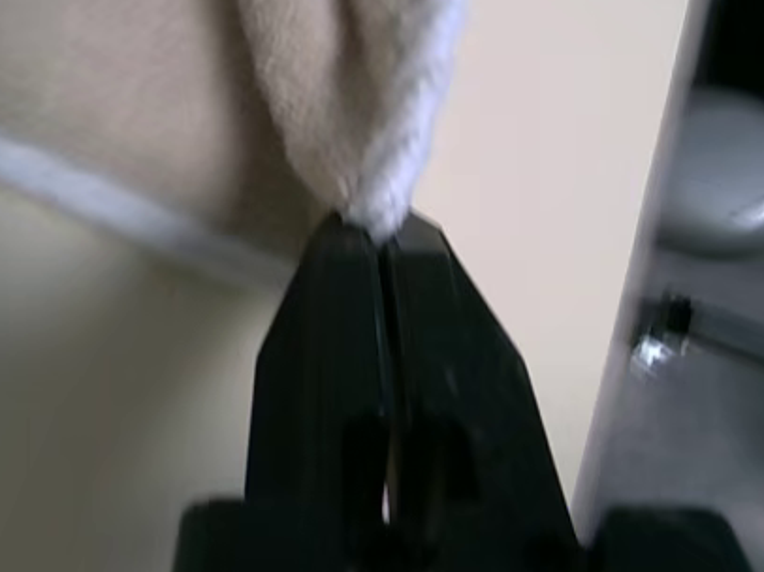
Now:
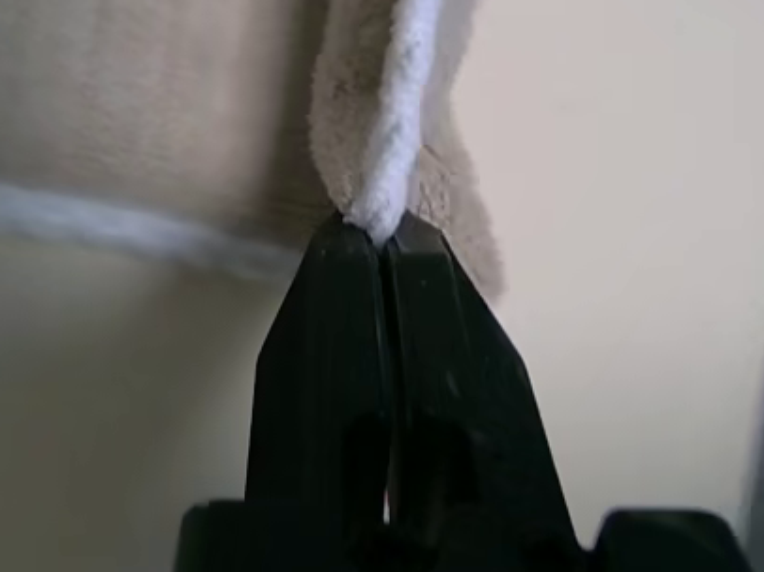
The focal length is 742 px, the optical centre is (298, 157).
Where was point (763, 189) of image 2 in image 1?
[616, 168]
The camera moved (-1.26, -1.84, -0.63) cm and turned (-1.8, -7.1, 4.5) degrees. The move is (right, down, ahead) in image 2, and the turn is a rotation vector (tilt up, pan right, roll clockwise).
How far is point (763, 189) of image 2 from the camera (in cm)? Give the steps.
Match in image 1: (616, 168)
Lens distortion: small
Corrected for the turn = (616, 168) rotated by (1.8, 7.1, -4.5) degrees = (731, 114)
Parallax in y = 114 - 189 = -75 px
Pixels from centre = 114 - 157 = -43 px
Depth = (focal length · move down - pixels from centre · move ahead) / parallax = (742 · (-1.84) - (-43) · (-0.63)) / (-75) = (-1365.28 - 27.09) / (-75) = -1392.37 / (-75) = 18.6 cm
